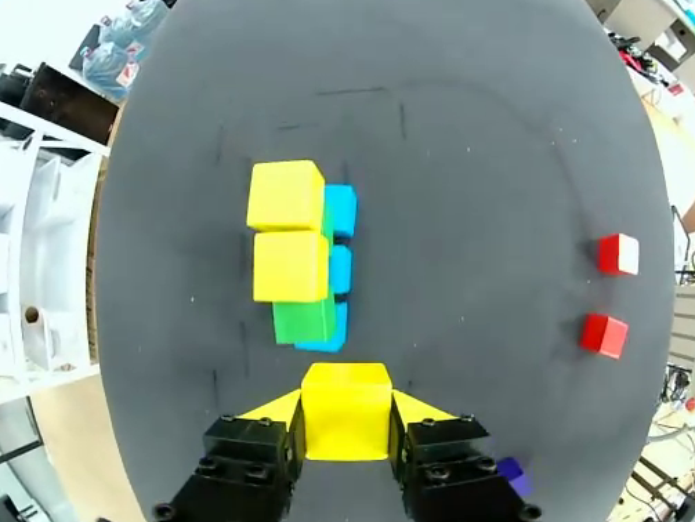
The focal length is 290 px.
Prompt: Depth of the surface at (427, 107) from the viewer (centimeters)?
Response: 21.5

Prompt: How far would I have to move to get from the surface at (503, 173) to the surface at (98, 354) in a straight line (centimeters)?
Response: 45.9

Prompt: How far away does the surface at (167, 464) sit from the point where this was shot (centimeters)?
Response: 21.9

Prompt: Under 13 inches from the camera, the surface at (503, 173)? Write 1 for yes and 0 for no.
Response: 1

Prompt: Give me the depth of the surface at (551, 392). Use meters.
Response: 0.183

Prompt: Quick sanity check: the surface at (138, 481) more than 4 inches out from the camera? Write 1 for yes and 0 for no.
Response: 1

